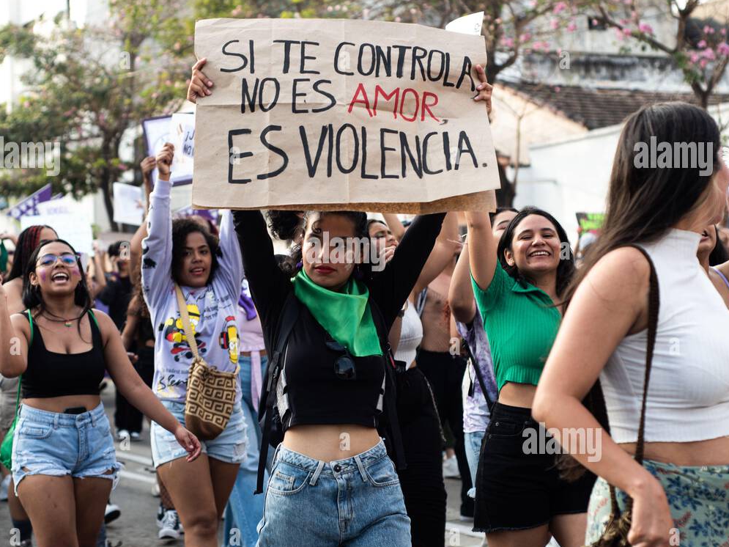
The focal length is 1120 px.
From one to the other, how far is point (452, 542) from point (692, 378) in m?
4.75

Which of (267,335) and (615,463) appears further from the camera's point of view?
(267,335)

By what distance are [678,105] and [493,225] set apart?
320 cm

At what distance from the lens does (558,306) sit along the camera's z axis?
4857 mm

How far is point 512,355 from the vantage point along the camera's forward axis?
4.59 meters

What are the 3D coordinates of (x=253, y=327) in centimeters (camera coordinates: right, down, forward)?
(-75, 36, 752)

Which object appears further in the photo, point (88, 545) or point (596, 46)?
point (596, 46)

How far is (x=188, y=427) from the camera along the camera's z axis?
561 cm

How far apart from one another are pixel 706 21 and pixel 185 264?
19516 millimetres

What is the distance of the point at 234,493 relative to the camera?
21.4 feet

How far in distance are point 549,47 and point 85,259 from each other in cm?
1754

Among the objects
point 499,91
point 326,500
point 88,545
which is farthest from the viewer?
point 499,91

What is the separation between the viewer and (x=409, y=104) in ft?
12.6

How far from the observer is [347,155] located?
3.75 metres

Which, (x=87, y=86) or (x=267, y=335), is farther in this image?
(x=87, y=86)

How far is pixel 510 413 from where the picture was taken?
14.7 feet

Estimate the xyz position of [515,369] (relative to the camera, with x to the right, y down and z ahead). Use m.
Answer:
(0.62, 0.39, 4.57)

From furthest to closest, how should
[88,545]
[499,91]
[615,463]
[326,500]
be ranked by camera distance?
[499,91] > [88,545] > [326,500] > [615,463]

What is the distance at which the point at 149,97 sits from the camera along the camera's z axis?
23.5m

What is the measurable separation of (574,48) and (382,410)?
24360 millimetres

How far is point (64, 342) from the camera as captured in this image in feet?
17.6

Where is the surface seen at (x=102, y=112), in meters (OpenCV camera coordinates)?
(-6.14, -3.76, 26.10)

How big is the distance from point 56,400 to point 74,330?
376 millimetres
